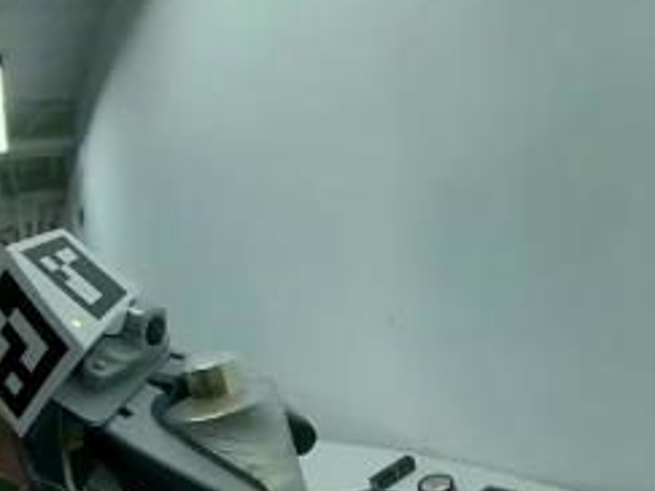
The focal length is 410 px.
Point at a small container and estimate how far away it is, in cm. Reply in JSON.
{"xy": [233, 416], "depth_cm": 19.8}
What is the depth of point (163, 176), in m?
1.233
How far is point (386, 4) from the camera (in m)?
0.502
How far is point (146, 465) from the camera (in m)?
0.166
